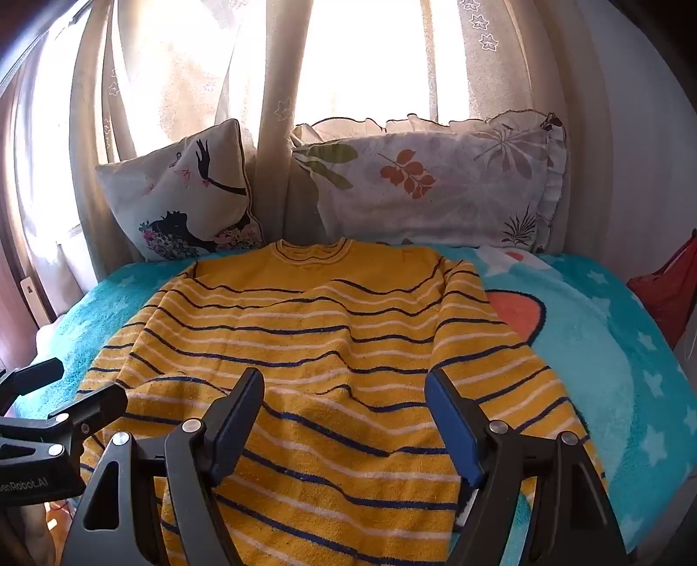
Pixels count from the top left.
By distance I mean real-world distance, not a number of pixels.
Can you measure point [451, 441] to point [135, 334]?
36.4 cm
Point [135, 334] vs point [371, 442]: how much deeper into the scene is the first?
9.4 cm
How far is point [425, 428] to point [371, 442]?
4.1 cm
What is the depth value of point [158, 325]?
27.3 cm
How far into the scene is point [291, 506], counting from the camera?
13.1 cm
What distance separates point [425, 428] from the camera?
17.6 cm
